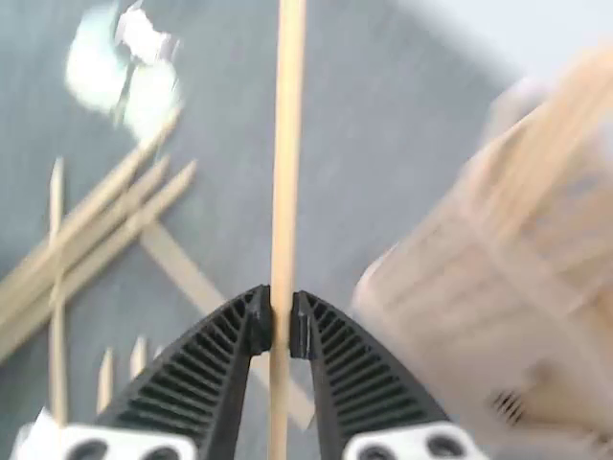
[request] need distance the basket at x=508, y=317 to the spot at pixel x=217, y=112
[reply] 27.3 cm
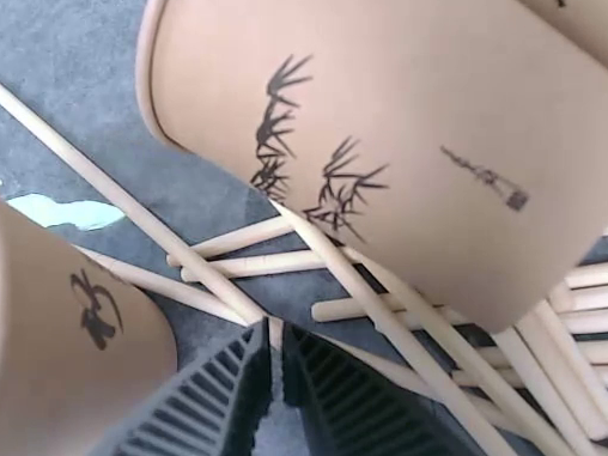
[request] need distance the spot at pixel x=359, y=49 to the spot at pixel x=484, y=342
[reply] 8.4 cm
